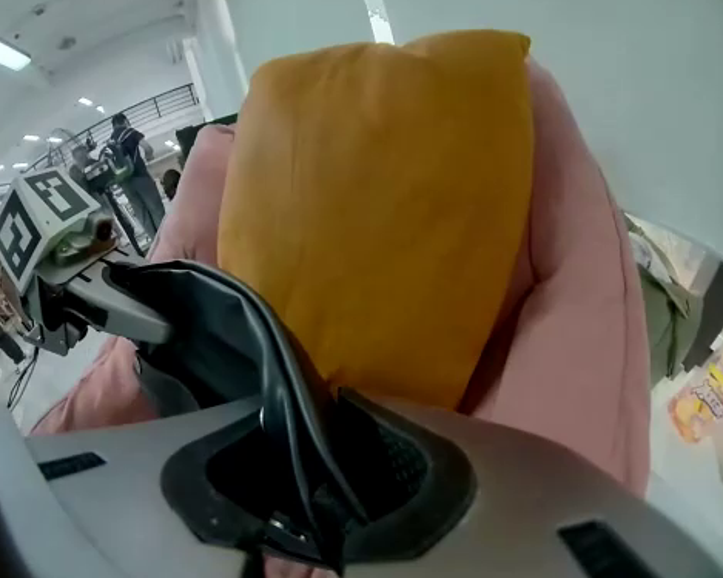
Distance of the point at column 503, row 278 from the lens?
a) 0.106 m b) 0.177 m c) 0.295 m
b)
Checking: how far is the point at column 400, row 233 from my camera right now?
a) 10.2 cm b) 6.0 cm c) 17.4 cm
c)
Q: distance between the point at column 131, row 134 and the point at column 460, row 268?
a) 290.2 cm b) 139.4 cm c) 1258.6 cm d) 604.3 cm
a)
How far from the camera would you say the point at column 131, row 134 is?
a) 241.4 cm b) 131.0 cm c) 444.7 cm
b)
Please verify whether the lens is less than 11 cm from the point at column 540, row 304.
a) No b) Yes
a)
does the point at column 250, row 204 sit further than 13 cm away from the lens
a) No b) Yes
b)
